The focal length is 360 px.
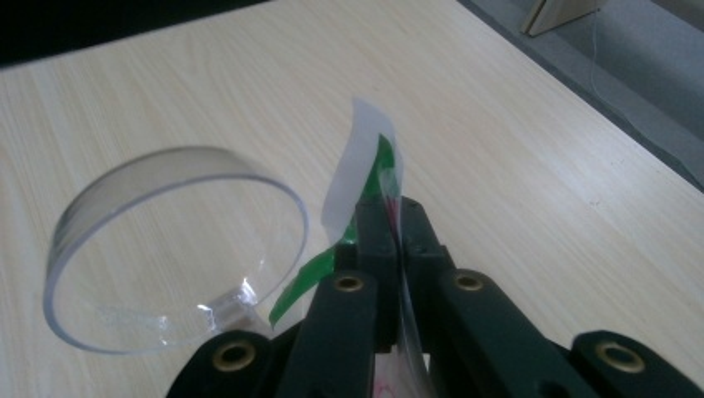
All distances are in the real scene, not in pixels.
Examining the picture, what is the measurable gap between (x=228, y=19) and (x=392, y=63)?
0.19 meters

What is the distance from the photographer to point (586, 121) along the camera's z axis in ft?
1.24

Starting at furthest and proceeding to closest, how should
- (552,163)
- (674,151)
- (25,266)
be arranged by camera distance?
(674,151) → (552,163) → (25,266)

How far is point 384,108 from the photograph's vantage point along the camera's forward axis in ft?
1.17

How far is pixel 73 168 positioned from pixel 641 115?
1.47 meters

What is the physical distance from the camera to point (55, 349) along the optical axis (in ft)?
0.74

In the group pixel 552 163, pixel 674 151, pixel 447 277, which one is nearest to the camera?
pixel 447 277

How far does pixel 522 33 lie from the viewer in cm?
131.7

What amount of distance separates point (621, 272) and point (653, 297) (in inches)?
1.08

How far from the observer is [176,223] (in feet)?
0.90

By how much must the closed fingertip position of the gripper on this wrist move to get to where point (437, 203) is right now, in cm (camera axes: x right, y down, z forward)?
(6.6, -0.6, 19.7)

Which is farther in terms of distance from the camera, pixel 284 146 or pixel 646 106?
pixel 646 106

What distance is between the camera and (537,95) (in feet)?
1.28

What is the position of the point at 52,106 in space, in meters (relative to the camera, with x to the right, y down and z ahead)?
(-0.265, -0.083, 0.318)

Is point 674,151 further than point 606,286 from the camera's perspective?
Yes

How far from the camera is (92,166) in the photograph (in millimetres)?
292

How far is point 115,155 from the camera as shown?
11.80 inches

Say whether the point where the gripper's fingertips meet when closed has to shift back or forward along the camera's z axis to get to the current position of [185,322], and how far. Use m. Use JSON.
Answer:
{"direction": "forward", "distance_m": 0.126}

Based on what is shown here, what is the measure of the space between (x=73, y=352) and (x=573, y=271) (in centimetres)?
36.2

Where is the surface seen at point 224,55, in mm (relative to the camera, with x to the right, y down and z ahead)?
(-130, -150, 372)

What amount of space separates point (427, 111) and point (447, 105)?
2.5 centimetres

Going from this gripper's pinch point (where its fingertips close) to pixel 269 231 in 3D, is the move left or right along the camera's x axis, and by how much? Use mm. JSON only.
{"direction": "left", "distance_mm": 72}

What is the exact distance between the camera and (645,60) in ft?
4.26

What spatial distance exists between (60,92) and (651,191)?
0.56 meters

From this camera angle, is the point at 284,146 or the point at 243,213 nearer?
the point at 243,213

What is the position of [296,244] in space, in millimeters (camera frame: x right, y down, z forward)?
(-41, 34, 278)

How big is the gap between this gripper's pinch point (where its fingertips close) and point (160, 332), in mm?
196
